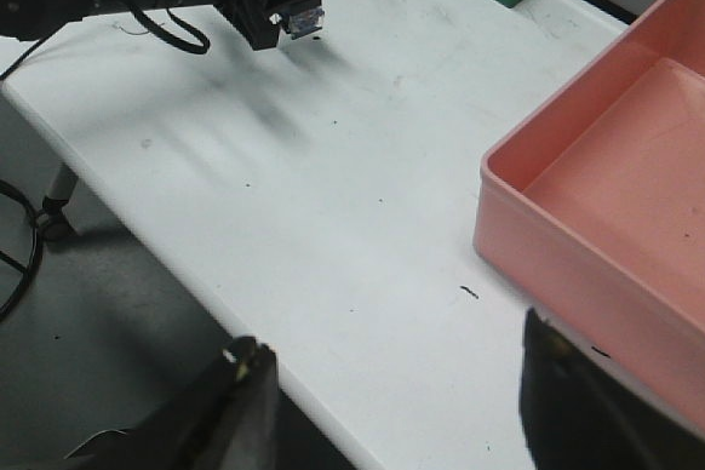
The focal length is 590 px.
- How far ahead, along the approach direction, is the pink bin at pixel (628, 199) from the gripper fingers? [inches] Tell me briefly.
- Roughly 14.1 inches ahead of the tips.
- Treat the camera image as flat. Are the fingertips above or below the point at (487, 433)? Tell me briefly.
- The fingertips appear above the point at (487, 433) in the camera image.
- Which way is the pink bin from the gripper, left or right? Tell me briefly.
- Right.
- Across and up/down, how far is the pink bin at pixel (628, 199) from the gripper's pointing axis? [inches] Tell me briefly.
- The gripper should go 7.5 inches right and 3.5 inches down.
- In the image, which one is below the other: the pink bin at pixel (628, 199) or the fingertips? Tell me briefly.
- The fingertips appear below the pink bin at pixel (628, 199) in the image.
